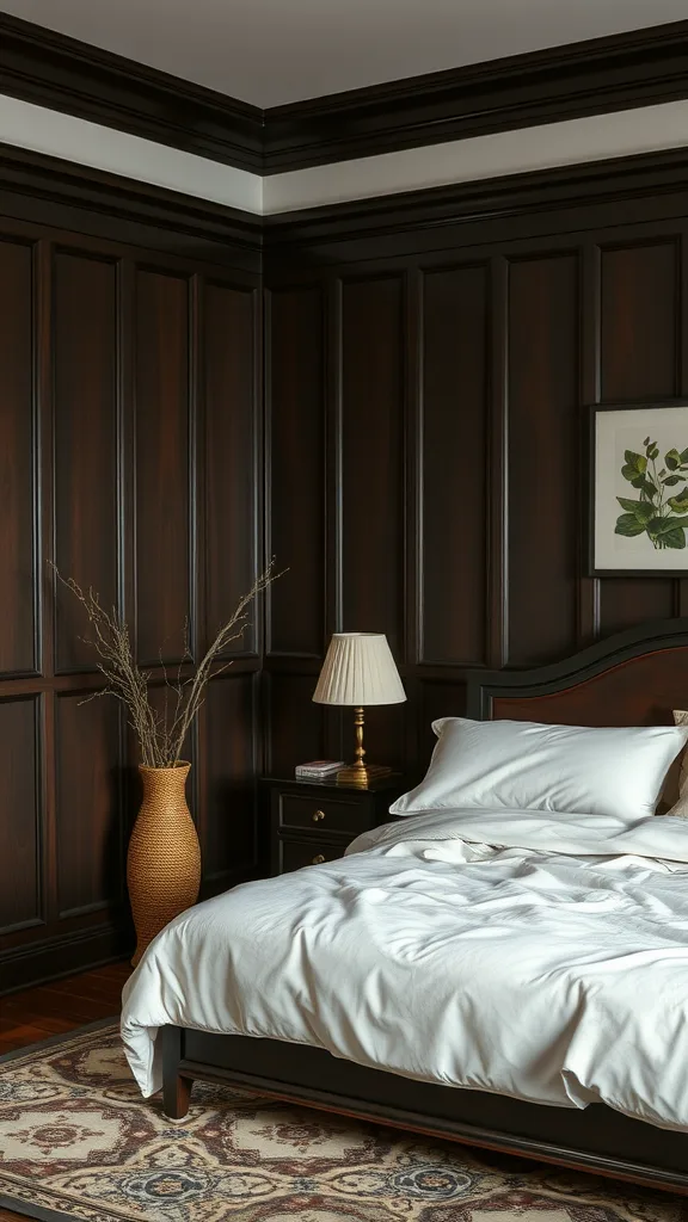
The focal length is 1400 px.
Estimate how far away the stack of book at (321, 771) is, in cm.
527.0
